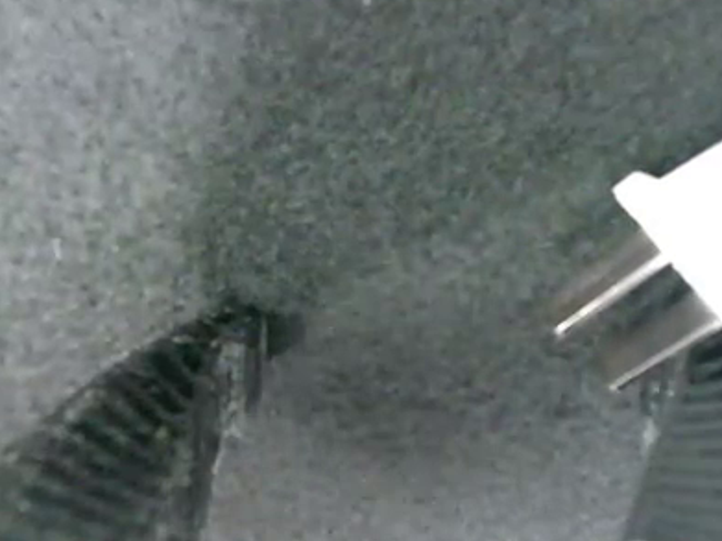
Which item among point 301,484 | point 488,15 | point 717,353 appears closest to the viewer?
point 488,15

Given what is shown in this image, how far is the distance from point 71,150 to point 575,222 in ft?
0.20

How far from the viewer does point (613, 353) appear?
111 millimetres

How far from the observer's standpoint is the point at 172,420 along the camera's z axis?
0.326 ft

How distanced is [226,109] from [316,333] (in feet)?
0.12

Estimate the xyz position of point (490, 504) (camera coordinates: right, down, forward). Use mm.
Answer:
(20, 36, 136)

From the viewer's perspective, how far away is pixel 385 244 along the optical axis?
0.345 ft

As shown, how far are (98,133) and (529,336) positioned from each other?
0.203 feet

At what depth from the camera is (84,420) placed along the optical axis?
96 millimetres

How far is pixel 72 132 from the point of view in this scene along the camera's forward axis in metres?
0.09

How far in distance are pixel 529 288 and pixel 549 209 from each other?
0.50 inches

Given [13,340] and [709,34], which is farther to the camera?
[13,340]

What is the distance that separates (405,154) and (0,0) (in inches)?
1.85

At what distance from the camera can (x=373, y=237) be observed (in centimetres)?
10.4

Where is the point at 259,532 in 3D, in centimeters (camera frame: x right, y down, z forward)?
(-1.7, 4.3, 14.1)

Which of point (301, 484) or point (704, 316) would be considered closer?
point (704, 316)

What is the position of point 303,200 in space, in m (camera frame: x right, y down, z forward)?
(-0.007, -0.008, 0.101)

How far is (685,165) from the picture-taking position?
0.318 ft

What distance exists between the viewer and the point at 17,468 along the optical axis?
0.293ft

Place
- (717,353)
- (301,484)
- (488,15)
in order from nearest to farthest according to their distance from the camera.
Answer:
(488,15)
(717,353)
(301,484)

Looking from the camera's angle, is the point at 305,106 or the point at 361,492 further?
the point at 361,492

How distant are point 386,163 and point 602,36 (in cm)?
2.7

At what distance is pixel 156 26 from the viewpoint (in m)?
0.09
